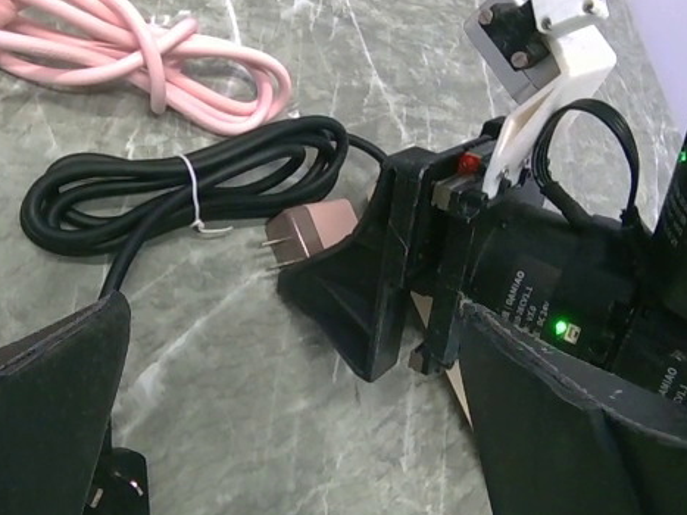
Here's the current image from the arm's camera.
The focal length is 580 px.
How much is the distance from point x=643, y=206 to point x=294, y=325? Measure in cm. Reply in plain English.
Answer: Point x=643, y=206 and point x=294, y=325 are 45.9 centimeters apart.
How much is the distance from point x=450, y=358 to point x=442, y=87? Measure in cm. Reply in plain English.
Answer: Point x=450, y=358 and point x=442, y=87 are 28.5 centimeters apart.
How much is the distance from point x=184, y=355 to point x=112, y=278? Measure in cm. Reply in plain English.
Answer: Point x=184, y=355 and point x=112, y=278 are 5.4 centimeters apart.
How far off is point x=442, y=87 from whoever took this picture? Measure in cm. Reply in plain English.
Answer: Point x=442, y=87 appears at a camera distance of 46.1 centimeters.
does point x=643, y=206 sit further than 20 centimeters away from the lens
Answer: yes
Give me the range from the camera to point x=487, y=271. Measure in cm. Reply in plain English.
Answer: Measured from the camera, point x=487, y=271 is 22.2 centimeters away.
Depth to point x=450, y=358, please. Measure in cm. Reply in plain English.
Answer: The distance between the camera and point x=450, y=358 comes out to 24.0 centimeters.
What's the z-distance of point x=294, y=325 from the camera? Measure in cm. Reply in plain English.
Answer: The depth of point x=294, y=325 is 30.5 centimeters.
